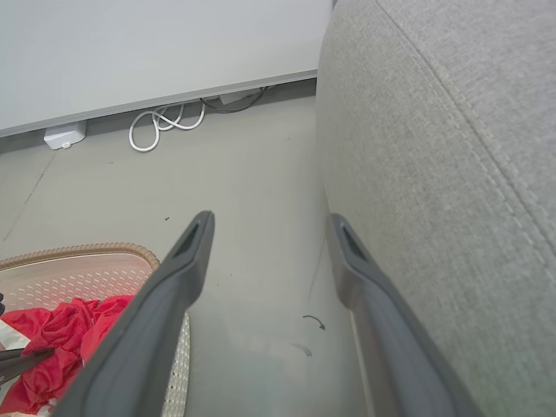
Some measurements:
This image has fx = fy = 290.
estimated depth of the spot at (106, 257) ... 33.2 cm
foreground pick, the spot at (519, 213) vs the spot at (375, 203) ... The spot at (519, 213)
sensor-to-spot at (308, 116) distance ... 66.2 cm
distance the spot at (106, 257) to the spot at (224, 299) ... 17.9 cm
